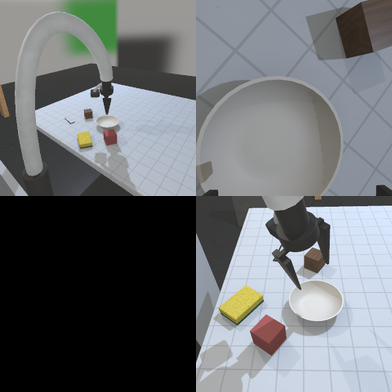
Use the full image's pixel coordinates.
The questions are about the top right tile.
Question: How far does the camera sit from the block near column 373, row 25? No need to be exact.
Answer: About 18 centimeters

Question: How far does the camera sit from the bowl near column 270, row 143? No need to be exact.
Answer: About 20 centimeters

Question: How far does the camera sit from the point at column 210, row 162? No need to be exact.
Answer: About 17 centimeters

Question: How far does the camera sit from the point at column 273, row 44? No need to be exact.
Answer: About 20 centimeters

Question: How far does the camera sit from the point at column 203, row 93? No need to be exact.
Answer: About 18 centimeters

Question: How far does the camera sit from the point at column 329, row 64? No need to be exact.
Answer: About 21 centimeters

